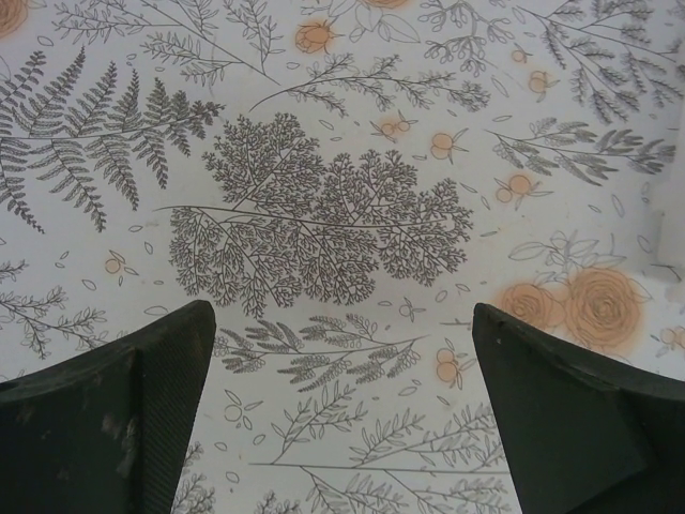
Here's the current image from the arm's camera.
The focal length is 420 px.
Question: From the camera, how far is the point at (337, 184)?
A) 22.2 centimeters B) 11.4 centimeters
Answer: A) 22.2 centimeters

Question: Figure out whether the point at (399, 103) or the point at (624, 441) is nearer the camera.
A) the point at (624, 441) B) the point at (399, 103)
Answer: A) the point at (624, 441)

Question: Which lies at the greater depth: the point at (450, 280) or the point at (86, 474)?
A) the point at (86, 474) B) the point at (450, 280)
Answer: B) the point at (450, 280)

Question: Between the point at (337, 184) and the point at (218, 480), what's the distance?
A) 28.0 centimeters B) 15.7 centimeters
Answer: B) 15.7 centimeters

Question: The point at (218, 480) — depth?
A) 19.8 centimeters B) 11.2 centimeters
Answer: A) 19.8 centimeters

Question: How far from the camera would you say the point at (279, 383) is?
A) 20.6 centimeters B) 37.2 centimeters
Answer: A) 20.6 centimeters

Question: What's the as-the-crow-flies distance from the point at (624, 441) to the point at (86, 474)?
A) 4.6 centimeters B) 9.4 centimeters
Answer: B) 9.4 centimeters

